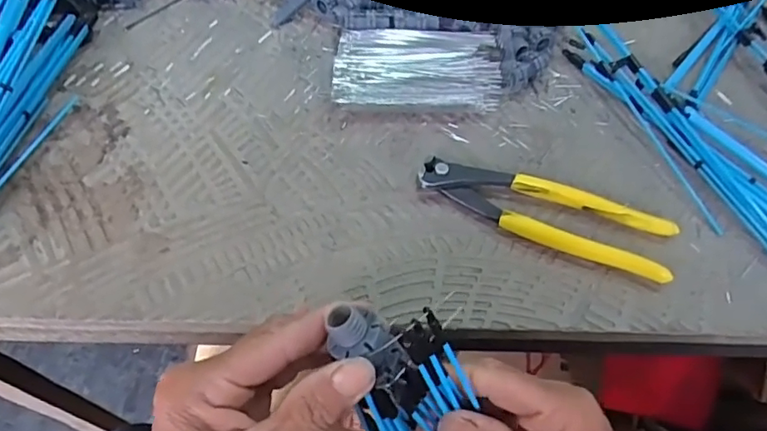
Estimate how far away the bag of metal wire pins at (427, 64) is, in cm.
43.1
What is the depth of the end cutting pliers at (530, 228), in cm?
35.1
